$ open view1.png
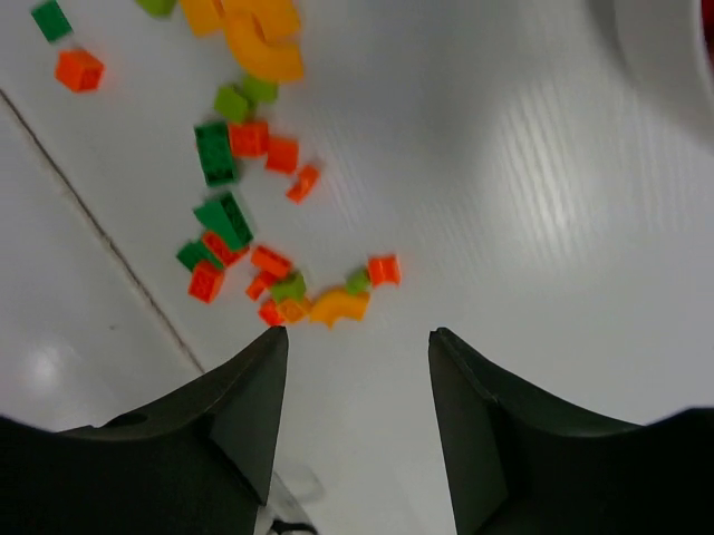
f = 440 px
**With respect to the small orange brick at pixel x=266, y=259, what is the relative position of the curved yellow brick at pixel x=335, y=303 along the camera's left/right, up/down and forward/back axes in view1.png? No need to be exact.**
right: 4 cm, down: 3 cm and forward: 1 cm

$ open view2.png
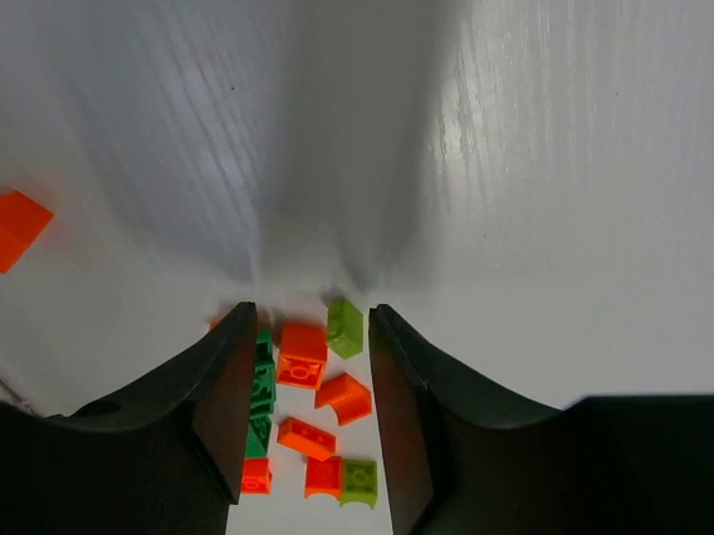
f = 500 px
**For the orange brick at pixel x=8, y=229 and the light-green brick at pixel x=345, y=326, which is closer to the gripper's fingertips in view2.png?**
the light-green brick

